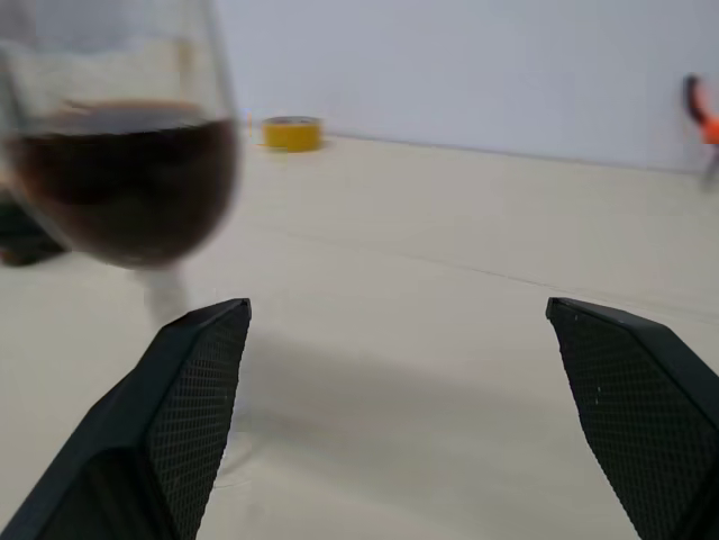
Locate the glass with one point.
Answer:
(123, 169)

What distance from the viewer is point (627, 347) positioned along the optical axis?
0.07m

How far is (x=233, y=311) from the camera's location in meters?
0.09

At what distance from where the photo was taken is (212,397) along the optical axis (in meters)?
0.08

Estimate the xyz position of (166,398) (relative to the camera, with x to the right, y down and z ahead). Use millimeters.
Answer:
(-25, 18, 62)

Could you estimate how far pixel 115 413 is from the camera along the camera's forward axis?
60mm

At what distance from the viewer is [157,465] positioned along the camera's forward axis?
0.06 meters

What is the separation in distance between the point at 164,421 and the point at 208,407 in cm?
1.5

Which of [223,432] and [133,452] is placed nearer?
[133,452]

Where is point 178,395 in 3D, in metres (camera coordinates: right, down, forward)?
(-0.025, 0.018, 0.064)

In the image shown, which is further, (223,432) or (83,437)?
(223,432)

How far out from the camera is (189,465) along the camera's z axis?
0.07 metres

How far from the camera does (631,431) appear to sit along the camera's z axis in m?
0.07

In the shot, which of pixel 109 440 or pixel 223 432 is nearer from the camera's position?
pixel 109 440

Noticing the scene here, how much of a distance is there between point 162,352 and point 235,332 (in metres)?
0.02

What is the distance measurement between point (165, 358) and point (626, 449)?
0.08 metres

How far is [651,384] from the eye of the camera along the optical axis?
68mm

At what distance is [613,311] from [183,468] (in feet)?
0.27
